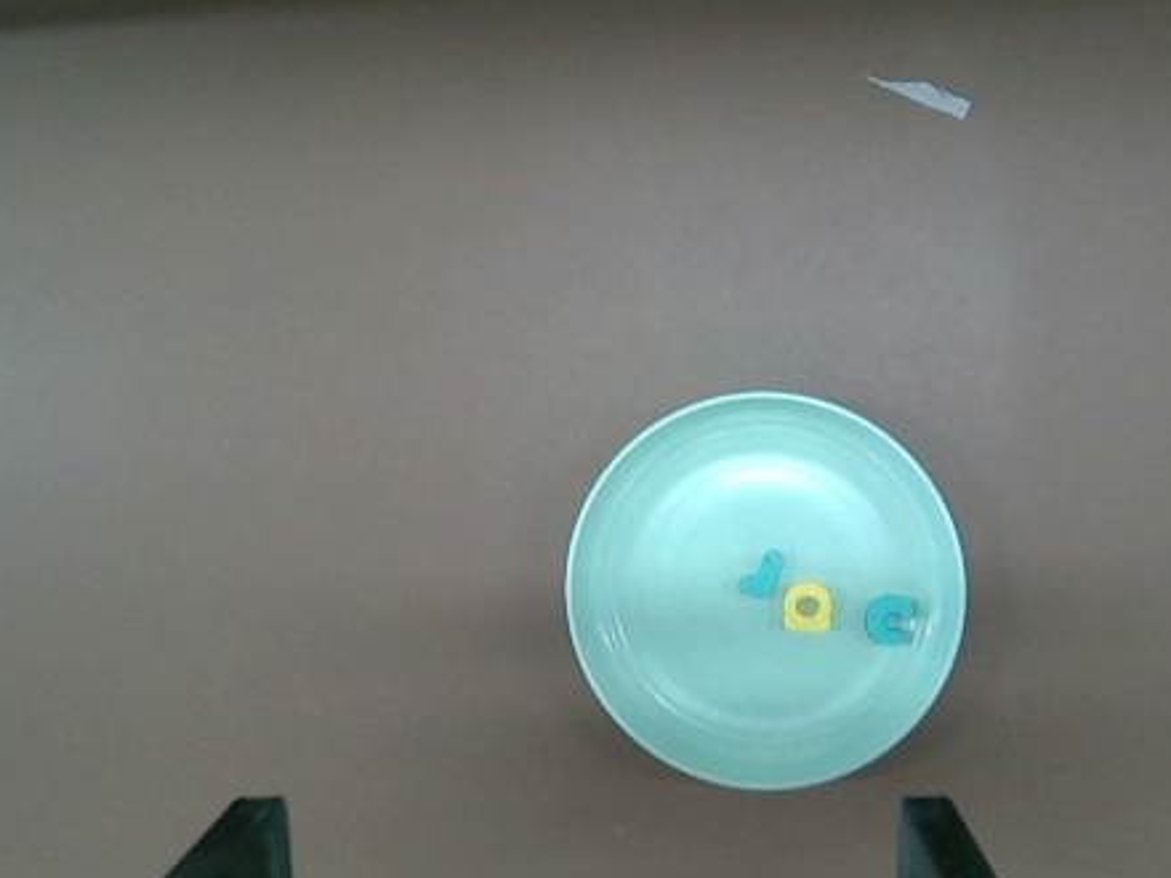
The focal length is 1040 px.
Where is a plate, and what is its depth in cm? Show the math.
Pixel: (765, 565)
Opposite edges: (568, 591), (964, 591)
Span in pixels = 964 − 568 = 396 px
Actual span ≈ 19.6 cm
Distance from the camera = focal length × actual span ÷ span in pixels = 1040 × 19.6 ÷ 396 = 51.5 cm
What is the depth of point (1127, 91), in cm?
52.0
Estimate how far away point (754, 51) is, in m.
0.54
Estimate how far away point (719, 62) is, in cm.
54.3
